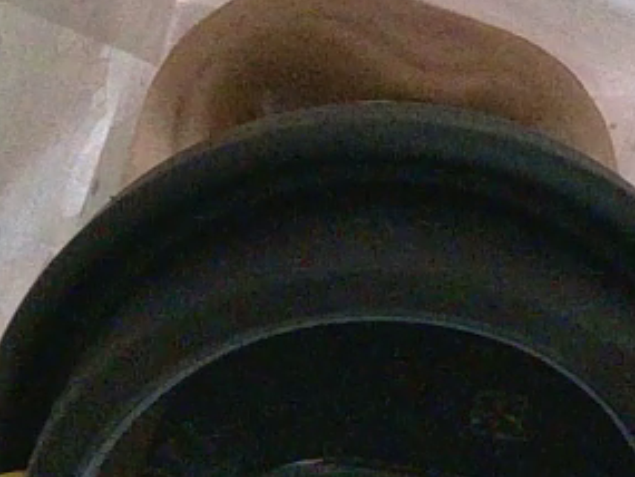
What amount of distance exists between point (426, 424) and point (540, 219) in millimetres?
23

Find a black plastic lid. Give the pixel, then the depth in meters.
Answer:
(384, 391), 0.077 meters

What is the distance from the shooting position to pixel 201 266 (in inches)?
3.12

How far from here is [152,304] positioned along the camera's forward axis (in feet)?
0.256

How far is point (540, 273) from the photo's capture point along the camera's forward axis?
7.6 centimetres

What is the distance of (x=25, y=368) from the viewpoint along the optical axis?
0.093 metres

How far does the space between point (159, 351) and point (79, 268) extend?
0.019 metres

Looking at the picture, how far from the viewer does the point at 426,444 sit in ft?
0.257

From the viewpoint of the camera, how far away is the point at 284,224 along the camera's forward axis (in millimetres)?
81

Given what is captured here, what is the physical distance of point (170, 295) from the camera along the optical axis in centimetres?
7.7

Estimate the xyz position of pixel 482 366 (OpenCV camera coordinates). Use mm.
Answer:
(14, 11, 76)

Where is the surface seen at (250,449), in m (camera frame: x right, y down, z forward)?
(-0.006, 0.018, 0.079)

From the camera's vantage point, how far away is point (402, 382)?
0.252 ft

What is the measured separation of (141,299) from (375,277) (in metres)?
0.022
